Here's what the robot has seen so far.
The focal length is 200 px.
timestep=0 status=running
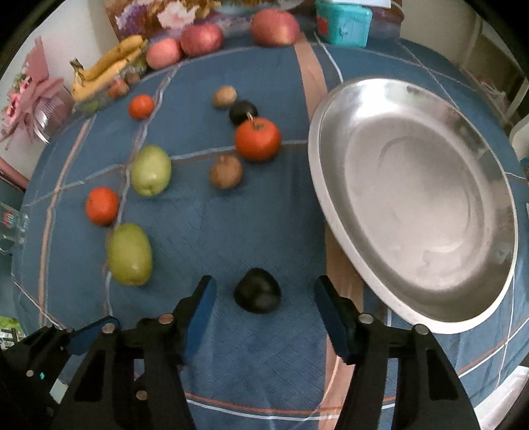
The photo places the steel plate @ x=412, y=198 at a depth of 130 mm.
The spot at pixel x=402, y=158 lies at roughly 141 mm from the camera.
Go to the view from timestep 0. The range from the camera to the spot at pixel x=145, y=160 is 139 mm.
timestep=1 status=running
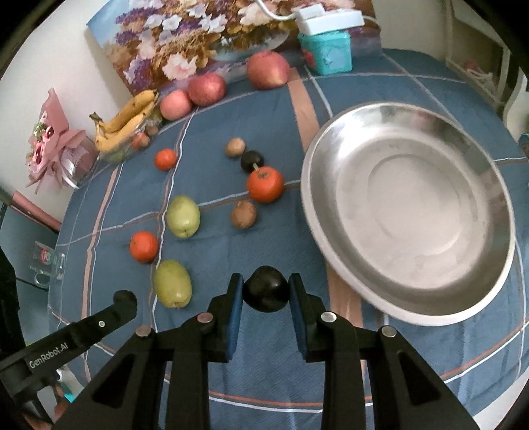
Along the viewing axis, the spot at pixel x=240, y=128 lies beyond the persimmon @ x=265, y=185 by 83 mm.
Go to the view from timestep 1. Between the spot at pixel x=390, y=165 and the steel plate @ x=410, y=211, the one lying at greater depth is the spot at pixel x=390, y=165.
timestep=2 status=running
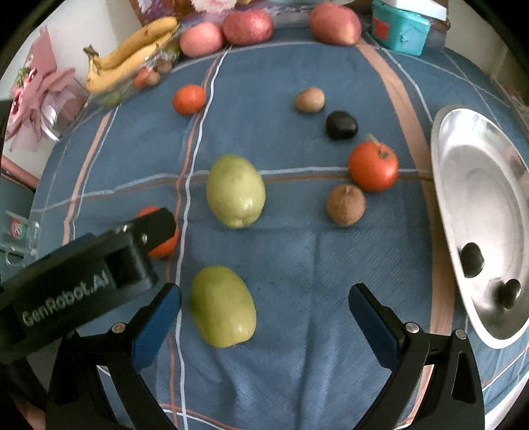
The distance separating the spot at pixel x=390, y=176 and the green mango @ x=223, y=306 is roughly 126 mm.
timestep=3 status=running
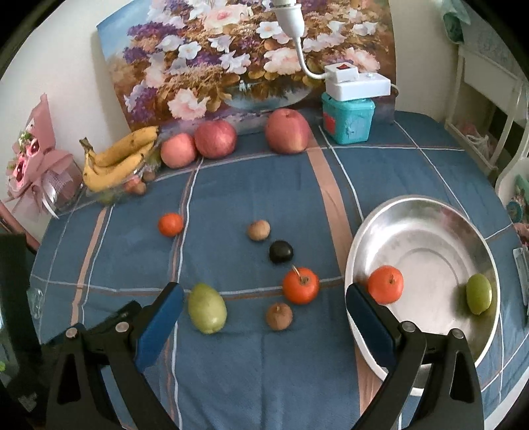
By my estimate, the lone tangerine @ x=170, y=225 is 246 mm from the camera.
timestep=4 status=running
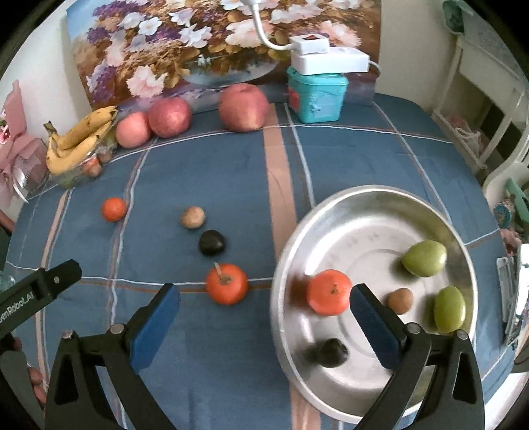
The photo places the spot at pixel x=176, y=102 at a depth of 256 mm.
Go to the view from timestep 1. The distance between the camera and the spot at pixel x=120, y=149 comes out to 343 mm.
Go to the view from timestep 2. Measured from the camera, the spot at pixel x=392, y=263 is 115 mm away.
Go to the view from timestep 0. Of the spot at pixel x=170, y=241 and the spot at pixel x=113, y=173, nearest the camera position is the spot at pixel x=170, y=241.
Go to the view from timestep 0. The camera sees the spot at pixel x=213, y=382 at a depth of 112 mm.
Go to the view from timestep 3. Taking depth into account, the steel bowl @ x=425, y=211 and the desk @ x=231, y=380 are 298 mm apart.
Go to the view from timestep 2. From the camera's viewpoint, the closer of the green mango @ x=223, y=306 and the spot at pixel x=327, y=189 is the green mango @ x=223, y=306.
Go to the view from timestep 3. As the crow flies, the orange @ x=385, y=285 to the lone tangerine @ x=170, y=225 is 256 mm.
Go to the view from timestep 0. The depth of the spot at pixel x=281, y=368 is 110 mm.
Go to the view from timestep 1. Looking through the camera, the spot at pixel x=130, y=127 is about 316 mm away.
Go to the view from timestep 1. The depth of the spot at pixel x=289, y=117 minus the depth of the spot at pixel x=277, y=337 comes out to 90 mm.
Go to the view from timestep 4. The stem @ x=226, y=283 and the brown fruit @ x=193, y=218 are 81 mm apart.
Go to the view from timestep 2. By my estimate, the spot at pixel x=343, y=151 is 140 mm from the camera.
